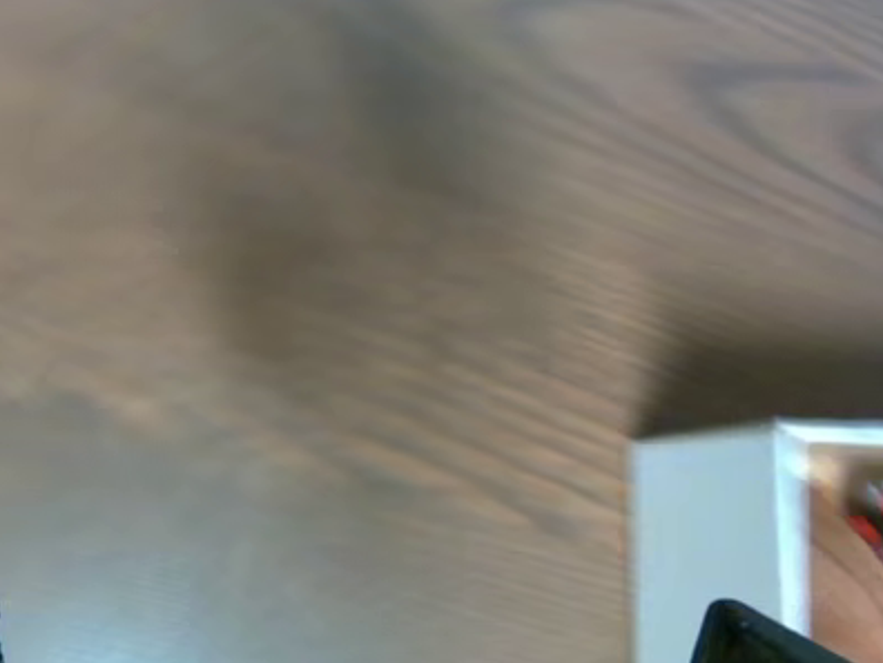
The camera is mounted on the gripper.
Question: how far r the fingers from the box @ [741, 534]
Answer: 22.2cm

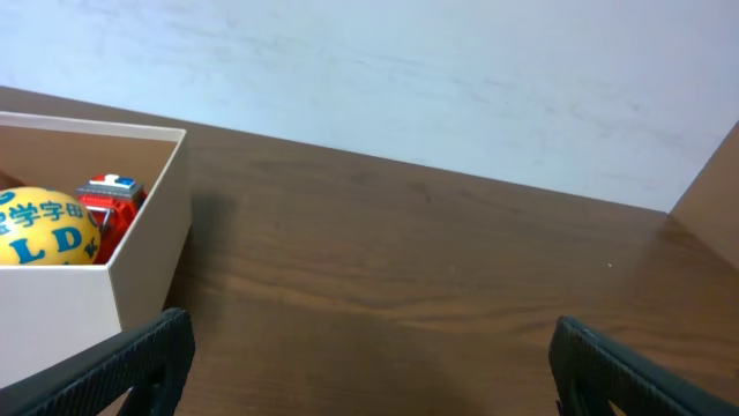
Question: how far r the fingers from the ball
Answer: 20.6cm

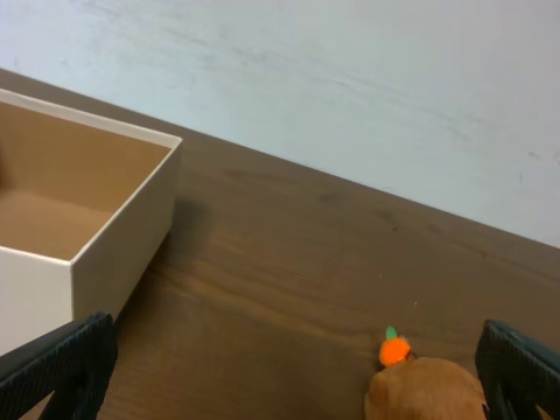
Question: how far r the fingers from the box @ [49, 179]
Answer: 36.1cm

